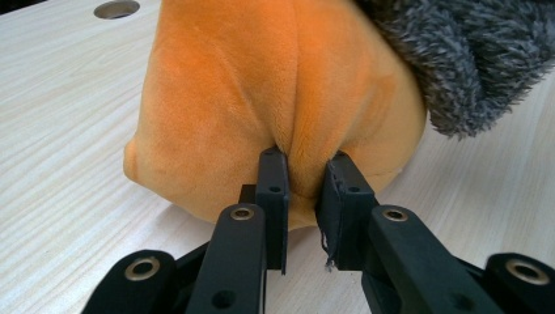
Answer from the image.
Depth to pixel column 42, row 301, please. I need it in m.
0.132

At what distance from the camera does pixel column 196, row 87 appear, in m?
0.090

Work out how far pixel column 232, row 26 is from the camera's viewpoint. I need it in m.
0.081

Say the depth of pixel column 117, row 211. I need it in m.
0.162

